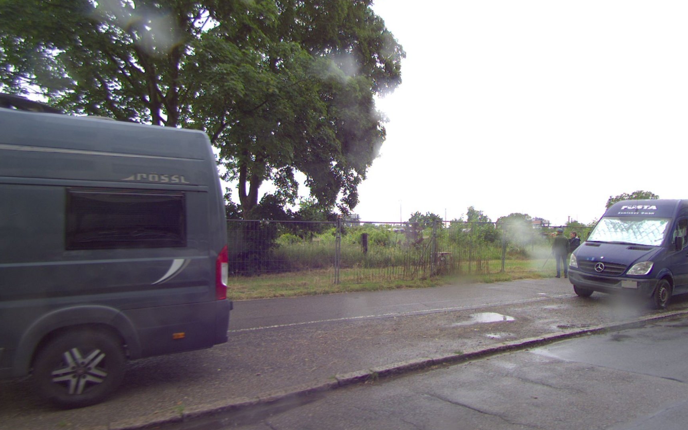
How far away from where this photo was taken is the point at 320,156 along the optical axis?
12490 mm

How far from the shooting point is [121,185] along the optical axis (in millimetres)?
3926

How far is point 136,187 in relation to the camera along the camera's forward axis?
4038 mm

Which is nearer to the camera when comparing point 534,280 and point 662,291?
point 662,291

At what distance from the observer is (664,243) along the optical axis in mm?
8774

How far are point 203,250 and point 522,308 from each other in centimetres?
704

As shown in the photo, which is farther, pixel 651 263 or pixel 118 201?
pixel 651 263

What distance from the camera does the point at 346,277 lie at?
12774 mm

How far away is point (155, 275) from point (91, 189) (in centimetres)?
98

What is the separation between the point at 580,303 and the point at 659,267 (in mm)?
1843

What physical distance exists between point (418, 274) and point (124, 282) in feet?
33.1

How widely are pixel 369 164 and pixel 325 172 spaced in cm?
359

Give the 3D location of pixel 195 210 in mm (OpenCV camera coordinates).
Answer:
(-1574, -50, 4237)

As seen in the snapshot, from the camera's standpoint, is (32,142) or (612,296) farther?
(612,296)

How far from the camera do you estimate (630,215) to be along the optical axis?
9824 mm

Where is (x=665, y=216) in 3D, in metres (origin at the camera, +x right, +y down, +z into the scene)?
(7.83, 0.04, 9.30)

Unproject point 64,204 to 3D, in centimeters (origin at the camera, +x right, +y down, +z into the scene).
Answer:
(-260, -9, 375)

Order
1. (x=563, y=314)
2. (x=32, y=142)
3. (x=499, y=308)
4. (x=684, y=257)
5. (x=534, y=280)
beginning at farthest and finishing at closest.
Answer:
(x=534, y=280), (x=684, y=257), (x=499, y=308), (x=563, y=314), (x=32, y=142)

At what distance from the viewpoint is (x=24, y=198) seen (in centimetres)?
357

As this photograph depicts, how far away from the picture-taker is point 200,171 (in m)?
4.27

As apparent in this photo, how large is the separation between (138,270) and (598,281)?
9.57 meters

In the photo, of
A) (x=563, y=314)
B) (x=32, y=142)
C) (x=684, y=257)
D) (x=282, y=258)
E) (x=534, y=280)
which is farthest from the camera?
(x=282, y=258)

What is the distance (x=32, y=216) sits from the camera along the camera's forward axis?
3.57 meters
